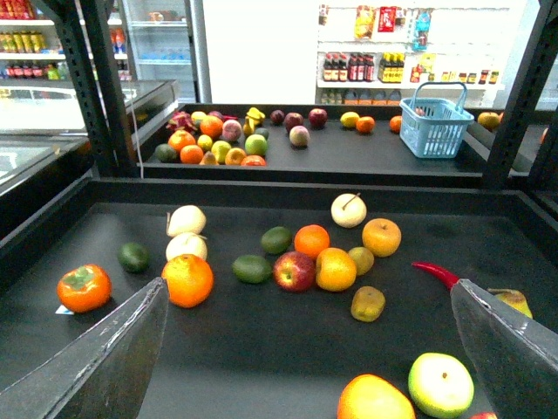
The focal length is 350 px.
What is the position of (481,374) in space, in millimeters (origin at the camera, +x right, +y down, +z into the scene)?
(51, 41, 87)

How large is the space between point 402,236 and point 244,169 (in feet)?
1.683

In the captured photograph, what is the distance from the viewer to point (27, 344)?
23.41 inches

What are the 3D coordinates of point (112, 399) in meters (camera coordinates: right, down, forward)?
(-0.036, 0.040, 0.074)

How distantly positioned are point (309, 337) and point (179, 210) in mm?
447

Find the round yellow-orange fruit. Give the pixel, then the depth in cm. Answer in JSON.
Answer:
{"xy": [336, 270], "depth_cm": 67.6}

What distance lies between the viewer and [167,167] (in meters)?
1.103

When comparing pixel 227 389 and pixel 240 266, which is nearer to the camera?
pixel 227 389

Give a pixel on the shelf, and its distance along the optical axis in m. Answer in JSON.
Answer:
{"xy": [261, 350], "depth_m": 0.584}

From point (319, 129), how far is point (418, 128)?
0.531 metres

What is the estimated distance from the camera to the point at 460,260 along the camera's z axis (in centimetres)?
79.8

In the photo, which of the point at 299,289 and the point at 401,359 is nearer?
the point at 401,359

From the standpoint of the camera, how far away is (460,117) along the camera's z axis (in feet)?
4.660

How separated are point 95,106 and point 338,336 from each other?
2.677 ft

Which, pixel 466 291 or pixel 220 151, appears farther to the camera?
pixel 220 151

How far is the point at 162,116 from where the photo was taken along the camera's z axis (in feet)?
5.388

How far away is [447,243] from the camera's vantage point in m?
0.851

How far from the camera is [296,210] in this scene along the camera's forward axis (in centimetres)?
99.3

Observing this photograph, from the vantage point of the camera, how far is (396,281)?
0.731m

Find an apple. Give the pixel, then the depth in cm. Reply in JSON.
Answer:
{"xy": [295, 271], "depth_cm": 67.5}
